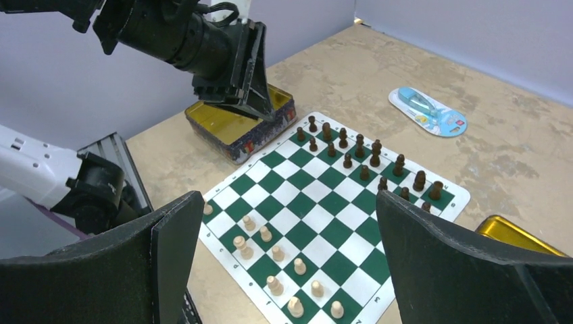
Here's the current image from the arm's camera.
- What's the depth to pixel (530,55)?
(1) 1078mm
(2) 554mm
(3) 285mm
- 2
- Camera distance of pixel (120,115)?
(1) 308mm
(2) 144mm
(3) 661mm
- 3
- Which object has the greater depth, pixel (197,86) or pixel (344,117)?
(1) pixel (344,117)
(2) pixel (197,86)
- 1
